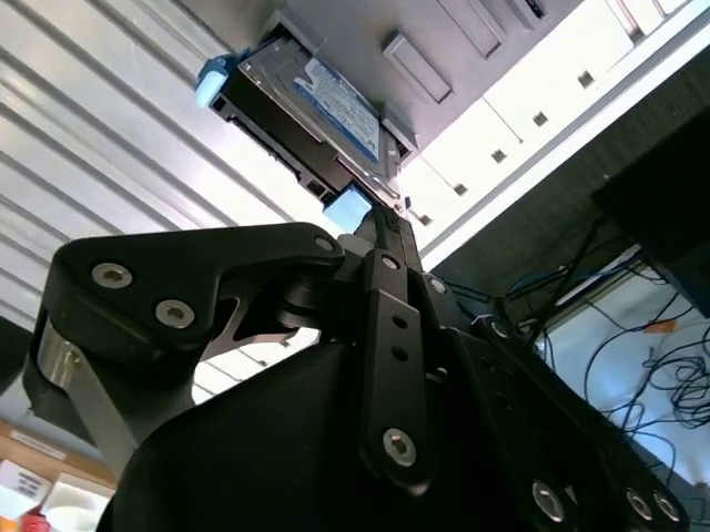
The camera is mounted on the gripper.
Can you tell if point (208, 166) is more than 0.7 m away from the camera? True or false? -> false
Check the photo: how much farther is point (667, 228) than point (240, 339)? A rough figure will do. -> Roughly 0.88 m.
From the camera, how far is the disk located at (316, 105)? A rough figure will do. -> Somewhere near 0.21 m.
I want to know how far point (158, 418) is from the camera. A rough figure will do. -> Maybe 0.07 m.
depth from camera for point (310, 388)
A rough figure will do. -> 0.08 m or so.
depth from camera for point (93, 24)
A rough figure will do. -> Depth: 0.31 m.
